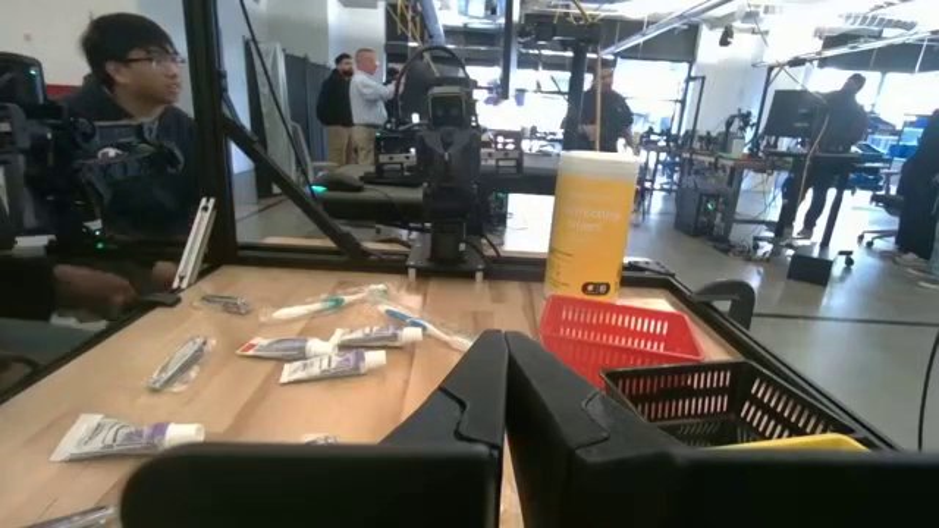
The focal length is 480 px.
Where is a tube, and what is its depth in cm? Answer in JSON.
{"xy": [99, 437], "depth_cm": 34.3}
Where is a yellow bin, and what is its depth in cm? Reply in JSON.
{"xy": [597, 175], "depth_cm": 61.6}
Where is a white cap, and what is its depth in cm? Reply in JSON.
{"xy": [194, 431], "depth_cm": 35.0}
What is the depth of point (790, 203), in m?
3.99
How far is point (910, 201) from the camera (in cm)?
380.1
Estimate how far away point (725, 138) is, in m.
4.26
